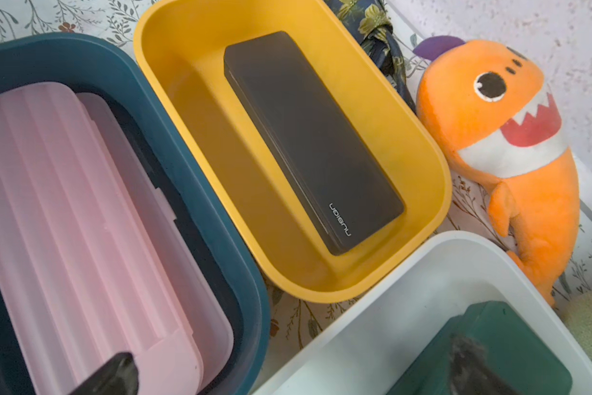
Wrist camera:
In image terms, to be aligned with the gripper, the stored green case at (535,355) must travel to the left.
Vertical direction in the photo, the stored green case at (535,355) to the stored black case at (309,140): up.
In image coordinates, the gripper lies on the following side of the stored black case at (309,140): left.
